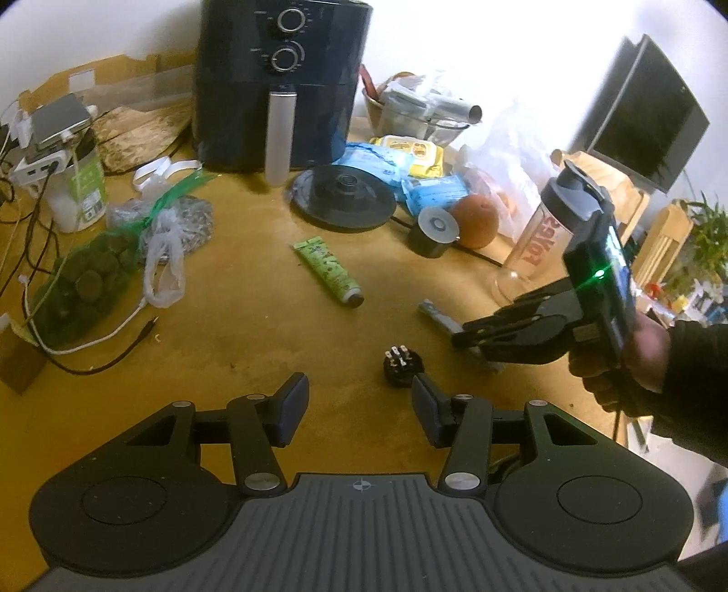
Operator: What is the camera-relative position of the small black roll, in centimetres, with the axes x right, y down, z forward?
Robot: 7.9, -8.1, 37.3
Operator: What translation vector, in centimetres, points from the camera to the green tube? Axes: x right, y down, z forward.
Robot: -3.5, -3.1, 33.6
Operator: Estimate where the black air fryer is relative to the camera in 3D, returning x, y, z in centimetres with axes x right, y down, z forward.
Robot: -9.6, -26.4, 33.3
